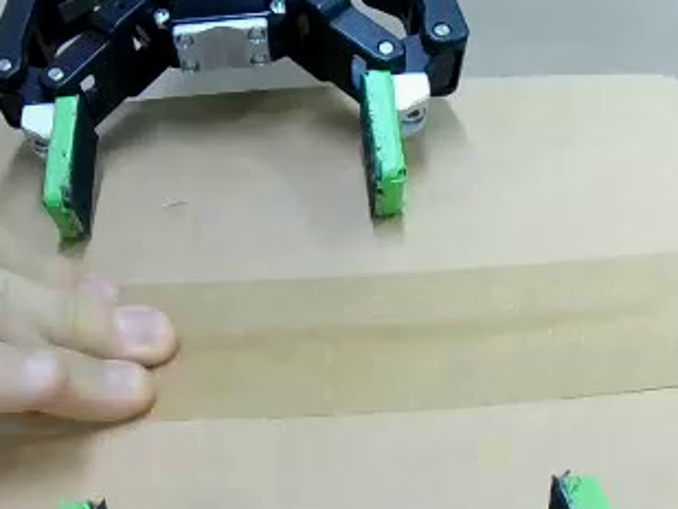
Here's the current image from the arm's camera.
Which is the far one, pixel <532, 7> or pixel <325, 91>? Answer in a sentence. In terms of distance to the camera, between pixel <532, 7> and pixel <325, 91> the larger belongs to pixel <532, 7>.
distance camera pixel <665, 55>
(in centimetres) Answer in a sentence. The estimated depth of pixel <665, 55> from the camera is 50.3 cm.
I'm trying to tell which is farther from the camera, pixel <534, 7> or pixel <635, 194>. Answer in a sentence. From the camera's viewpoint, the farther of pixel <534, 7> and pixel <635, 194> is pixel <534, 7>.
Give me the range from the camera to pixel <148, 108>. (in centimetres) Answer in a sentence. The range from the camera to pixel <148, 108> is 28.0 cm.
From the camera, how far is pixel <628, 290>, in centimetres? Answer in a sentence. Looking through the camera, pixel <628, 290> is about 20.4 cm away.
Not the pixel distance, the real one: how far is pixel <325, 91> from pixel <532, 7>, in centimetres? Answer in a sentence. Taking depth into account, pixel <325, 91> and pixel <532, 7> are 32.6 cm apart.
